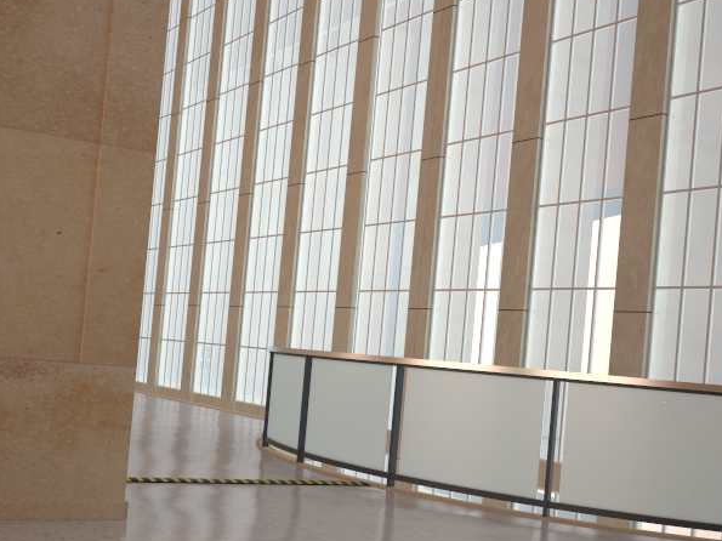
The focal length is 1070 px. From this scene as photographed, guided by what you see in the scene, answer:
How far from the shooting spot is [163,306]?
38.5 m

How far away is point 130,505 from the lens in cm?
1092

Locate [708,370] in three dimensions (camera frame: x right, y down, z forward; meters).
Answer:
(5.72, 1.66, 17.83)

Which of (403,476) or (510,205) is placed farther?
(510,205)

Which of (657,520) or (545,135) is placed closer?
(657,520)

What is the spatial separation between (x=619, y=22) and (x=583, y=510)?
11.2 metres

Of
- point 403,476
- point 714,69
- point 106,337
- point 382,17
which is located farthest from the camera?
point 382,17

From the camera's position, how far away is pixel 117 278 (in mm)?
10106

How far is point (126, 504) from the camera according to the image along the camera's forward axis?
10.1 metres

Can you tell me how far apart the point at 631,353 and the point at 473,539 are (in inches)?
361

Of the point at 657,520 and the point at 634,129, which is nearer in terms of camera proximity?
the point at 657,520

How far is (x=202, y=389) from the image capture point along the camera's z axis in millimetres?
35049

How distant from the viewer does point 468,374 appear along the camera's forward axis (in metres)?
13.6

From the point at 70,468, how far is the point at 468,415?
552 cm

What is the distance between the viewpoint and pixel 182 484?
12859 millimetres

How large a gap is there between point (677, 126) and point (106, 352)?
12.5 metres

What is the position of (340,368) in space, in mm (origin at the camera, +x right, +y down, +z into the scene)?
(-301, 1424, 15565)

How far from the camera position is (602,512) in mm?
12458

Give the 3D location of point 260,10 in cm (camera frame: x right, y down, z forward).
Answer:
(-317, -814, 3405)

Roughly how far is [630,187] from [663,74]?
203 centimetres

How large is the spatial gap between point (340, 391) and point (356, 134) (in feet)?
45.0

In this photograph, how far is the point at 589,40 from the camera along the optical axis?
21.3m

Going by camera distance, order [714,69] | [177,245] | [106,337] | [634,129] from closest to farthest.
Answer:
[106,337] → [714,69] → [634,129] → [177,245]
